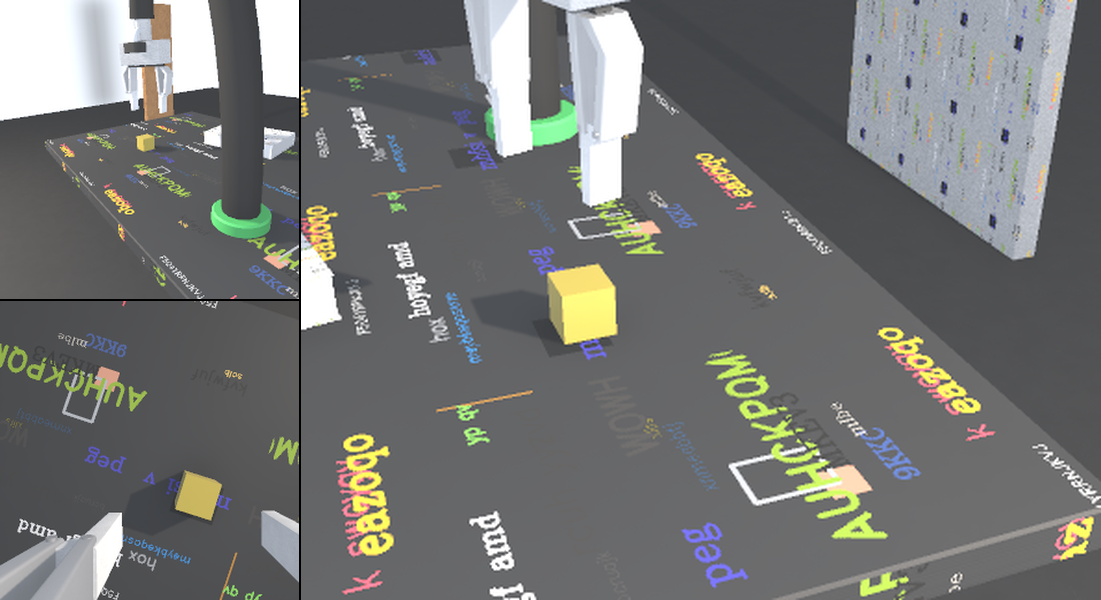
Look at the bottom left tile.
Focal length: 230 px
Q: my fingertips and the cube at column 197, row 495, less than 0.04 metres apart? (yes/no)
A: no
